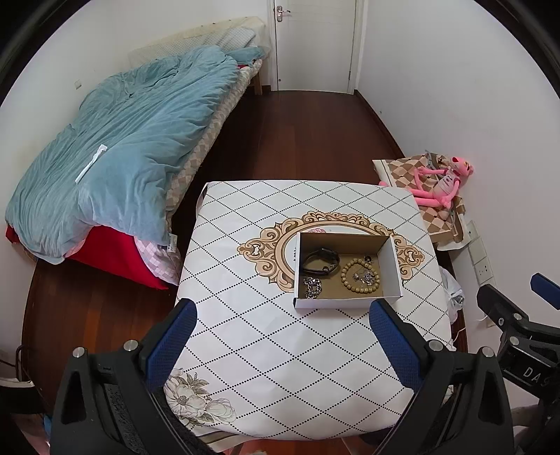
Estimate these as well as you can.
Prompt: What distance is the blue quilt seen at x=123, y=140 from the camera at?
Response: About 42.4 centimeters.

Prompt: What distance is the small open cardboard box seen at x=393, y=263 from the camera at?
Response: About 34.7 centimeters.

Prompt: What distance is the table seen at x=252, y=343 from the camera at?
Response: About 34.1 centimeters.

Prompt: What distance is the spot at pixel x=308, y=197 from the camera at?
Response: About 51.4 centimeters.

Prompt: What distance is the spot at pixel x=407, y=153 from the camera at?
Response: About 115.6 centimeters.

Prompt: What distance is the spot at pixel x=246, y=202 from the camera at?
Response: About 51.1 centimeters.

